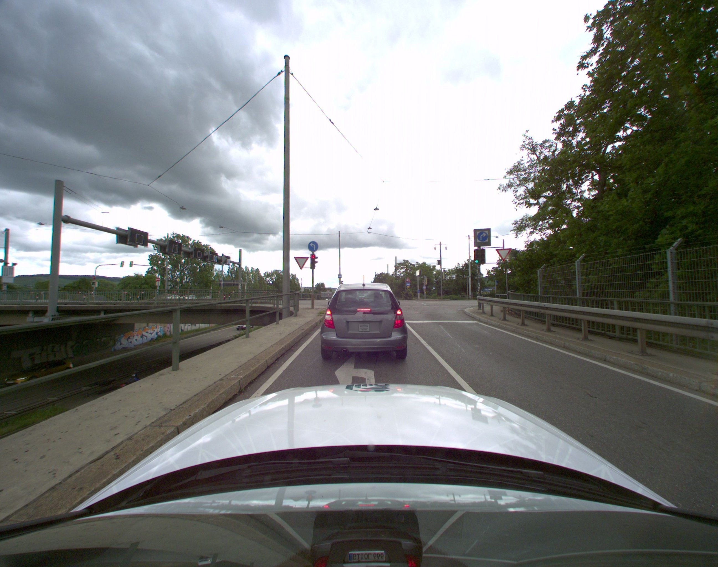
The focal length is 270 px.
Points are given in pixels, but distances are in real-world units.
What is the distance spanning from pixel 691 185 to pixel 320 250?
1430 cm

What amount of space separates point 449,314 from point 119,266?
5474cm

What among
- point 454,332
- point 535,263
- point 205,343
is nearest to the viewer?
point 454,332

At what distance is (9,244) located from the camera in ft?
128

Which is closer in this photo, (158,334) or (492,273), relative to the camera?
(158,334)

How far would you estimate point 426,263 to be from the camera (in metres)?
61.4

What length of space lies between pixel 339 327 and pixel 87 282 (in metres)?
66.2

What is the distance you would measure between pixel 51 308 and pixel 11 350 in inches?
697

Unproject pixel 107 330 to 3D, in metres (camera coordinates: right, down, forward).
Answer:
(-33.73, 6.32, 35.37)

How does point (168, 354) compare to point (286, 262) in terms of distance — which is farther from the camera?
point (168, 354)

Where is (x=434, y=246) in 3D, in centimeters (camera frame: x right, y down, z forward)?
(774, -381, 2946)

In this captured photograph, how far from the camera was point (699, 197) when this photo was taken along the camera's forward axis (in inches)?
305

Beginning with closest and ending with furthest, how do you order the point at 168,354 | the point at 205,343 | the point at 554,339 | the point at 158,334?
1. the point at 554,339
2. the point at 168,354
3. the point at 205,343
4. the point at 158,334

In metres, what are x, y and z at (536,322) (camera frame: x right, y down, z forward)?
(6.10, 1.43, 9.51)

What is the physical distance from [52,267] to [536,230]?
3235 centimetres

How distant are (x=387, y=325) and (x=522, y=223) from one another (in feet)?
61.3

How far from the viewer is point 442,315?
1350cm

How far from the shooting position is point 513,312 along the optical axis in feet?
42.0

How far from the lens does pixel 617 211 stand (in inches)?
351

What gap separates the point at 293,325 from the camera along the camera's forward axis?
890 cm

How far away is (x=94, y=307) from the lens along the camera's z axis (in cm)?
1689

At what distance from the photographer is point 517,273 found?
15872 millimetres
